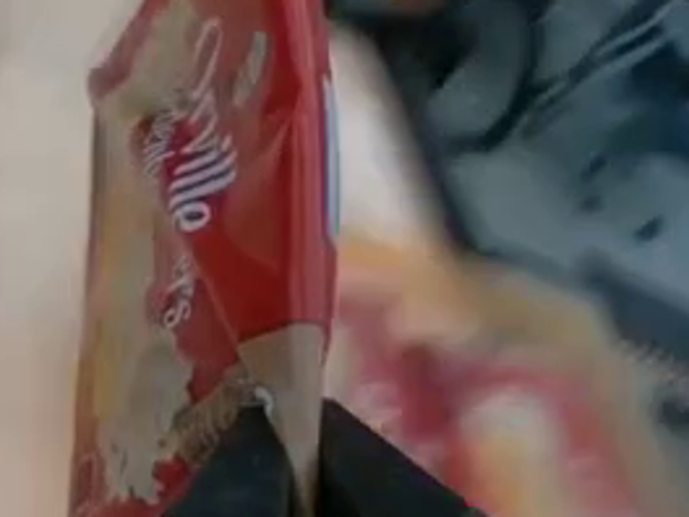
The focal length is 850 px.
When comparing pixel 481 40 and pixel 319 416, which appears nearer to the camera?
pixel 319 416

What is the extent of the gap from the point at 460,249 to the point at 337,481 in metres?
0.48

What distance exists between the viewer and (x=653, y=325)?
9.900ft

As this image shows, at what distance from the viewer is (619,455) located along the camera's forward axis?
1.367 ft

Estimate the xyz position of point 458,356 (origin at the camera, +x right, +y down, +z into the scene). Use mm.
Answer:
(49, 45, 395)

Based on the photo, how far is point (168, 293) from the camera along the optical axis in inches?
4.79

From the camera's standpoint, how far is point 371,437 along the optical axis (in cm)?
9.4

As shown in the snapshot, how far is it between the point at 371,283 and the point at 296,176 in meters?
0.29

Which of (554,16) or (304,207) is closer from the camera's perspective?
(304,207)

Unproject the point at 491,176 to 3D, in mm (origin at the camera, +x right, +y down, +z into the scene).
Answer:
(479, -275, 2989)

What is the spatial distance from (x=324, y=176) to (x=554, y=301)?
36.6 centimetres

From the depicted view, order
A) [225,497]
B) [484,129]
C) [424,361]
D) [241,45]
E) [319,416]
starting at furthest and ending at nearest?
[484,129] > [424,361] > [241,45] > [319,416] > [225,497]

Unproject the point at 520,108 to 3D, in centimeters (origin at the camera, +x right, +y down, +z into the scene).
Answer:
(63.0, -55.2, 329.9)

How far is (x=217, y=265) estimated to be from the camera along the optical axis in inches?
4.44

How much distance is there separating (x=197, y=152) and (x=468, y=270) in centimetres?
31.3

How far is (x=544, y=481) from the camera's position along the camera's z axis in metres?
0.37

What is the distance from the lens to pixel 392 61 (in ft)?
2.23

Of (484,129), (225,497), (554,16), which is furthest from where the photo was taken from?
(554,16)

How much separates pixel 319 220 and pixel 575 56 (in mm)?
3786

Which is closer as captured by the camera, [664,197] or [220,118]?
[220,118]

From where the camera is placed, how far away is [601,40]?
140.99 inches

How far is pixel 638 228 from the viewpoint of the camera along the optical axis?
11.601 feet
